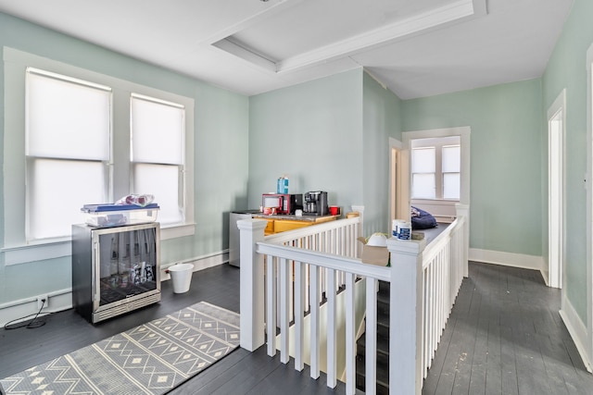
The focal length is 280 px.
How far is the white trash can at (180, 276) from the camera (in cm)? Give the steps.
Edges: (180, 263), (180, 293)
True size ≈ 34.2 cm
Size in pixels = 293 − 263 = 30 px
Distance from the camera = focal length × true size / size in pixels = 280 × 34.2 / 30 = 319.2 cm
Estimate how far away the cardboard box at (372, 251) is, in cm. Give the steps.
Edges: (361, 253), (389, 253)
True size ≈ 15.5 cm
Size in pixels = 389 − 361 = 28 px
Distance from the camera = focal length × true size / size in pixels = 280 × 15.5 / 28 = 155.0 cm
